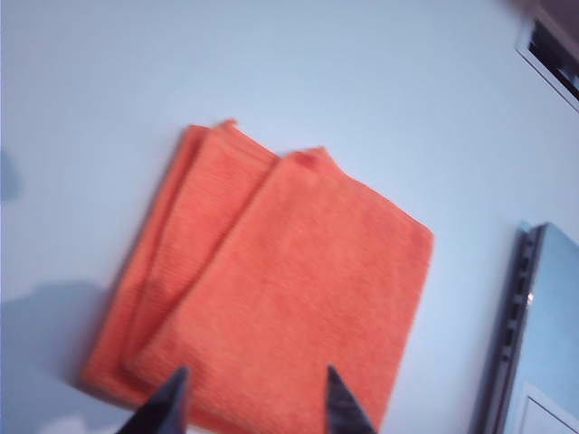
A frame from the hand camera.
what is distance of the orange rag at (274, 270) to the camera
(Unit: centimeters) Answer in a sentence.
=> Its depth is about 22.4 centimetres.
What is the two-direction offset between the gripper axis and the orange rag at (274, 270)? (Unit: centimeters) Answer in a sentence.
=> Go 0.4 centimetres left and 5.4 centimetres down.
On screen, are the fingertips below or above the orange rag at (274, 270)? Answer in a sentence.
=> The fingertips appear below the orange rag at (274, 270) in the photo.
